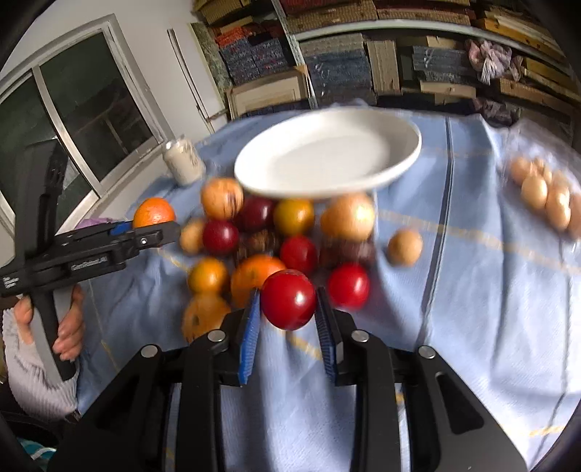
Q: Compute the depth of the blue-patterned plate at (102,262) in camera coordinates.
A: not found
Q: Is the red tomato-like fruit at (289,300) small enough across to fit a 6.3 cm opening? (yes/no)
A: yes
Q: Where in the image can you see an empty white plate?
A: (327,153)
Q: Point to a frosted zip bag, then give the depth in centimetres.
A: frosted zip bag not found
